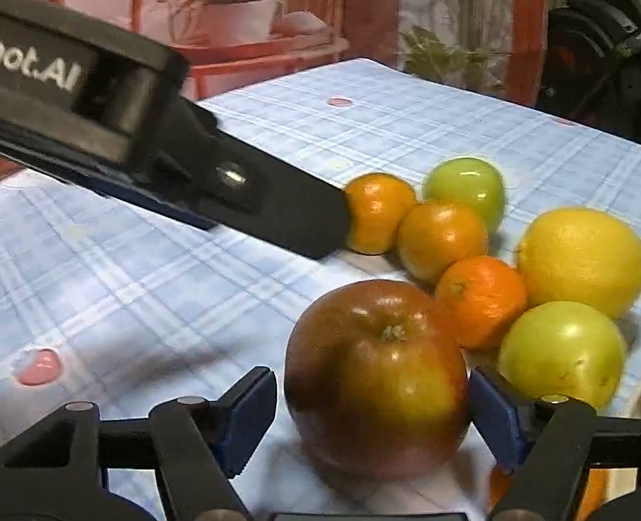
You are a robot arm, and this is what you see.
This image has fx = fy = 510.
Quick one: pixel (x=504, y=81) or pixel (x=219, y=310), which is farther out from the camera? pixel (x=504, y=81)
Quick one: pixel (x=230, y=374) or pixel (x=312, y=200), which is farther out from the camera? pixel (x=230, y=374)
Quick one: pixel (x=276, y=123) or pixel (x=395, y=363), which is farther out from the camera? pixel (x=276, y=123)
